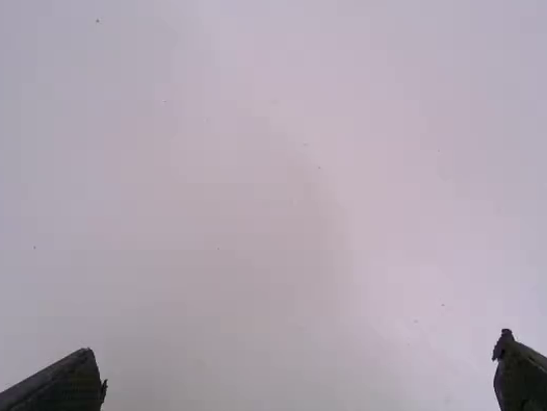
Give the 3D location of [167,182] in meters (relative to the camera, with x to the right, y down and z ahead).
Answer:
(-0.049, -0.010, 0.191)

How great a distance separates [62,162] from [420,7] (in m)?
0.203

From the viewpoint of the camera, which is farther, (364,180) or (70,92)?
(70,92)

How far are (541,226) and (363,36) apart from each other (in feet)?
0.423

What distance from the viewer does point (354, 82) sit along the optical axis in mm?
205

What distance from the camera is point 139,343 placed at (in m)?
0.164

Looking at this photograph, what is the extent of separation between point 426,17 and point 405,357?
0.177 m

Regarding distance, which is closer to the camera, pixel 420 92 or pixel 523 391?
pixel 523 391

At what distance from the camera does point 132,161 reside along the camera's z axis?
7.76 inches

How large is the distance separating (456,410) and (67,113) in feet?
0.727

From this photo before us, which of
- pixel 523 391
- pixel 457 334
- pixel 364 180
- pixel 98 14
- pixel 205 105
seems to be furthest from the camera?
pixel 98 14

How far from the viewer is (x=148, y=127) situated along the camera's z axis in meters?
0.204

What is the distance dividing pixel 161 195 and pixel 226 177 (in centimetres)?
3.0

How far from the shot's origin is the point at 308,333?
16.0cm

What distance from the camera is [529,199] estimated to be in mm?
173

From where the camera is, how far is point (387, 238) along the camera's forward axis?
0.172 metres

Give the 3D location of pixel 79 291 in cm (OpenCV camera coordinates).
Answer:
(-8.2, 3.7, 17.4)

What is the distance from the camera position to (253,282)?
169mm

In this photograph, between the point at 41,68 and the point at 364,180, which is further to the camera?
the point at 41,68

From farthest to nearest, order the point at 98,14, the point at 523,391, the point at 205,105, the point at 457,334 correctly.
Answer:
the point at 98,14, the point at 205,105, the point at 457,334, the point at 523,391

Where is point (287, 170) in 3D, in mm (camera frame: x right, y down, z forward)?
(7, -16, 189)

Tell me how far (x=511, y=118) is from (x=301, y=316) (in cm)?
13.8

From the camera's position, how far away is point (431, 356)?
15.2 centimetres
